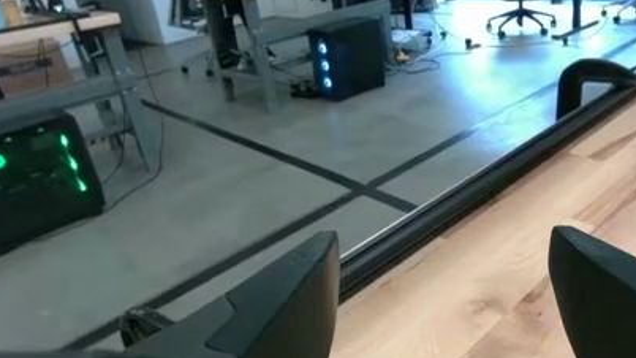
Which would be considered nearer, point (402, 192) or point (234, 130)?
point (402, 192)

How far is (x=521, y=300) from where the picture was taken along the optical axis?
1.083ft

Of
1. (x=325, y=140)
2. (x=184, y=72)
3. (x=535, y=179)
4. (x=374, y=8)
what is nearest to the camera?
(x=535, y=179)

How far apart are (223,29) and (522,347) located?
368.3 cm

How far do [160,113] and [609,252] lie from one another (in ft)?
13.249

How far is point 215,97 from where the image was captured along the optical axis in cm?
405.0

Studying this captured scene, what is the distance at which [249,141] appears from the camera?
3.070 metres

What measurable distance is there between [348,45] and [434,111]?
75.0cm

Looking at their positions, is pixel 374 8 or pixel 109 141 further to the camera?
pixel 374 8

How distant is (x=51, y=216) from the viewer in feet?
8.050

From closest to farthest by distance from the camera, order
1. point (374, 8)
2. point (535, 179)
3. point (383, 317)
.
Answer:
1. point (383, 317)
2. point (535, 179)
3. point (374, 8)

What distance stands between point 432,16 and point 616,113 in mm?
5033

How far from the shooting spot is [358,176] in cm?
243.2

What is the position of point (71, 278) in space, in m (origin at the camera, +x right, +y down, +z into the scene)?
(-0.926, 0.375, 2.122)

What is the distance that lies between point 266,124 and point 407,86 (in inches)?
40.14

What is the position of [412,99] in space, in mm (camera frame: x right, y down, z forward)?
(624, -527, 3315)

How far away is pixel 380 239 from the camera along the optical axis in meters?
0.400

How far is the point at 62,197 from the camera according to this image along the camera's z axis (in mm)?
2458

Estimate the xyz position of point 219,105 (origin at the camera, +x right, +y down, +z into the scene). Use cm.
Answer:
(-69.5, -53.4, 382.3)

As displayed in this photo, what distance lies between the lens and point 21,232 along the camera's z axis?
2.410 m

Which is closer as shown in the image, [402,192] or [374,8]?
[402,192]

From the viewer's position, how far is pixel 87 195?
2.519 metres

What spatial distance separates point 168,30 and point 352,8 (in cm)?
273.3
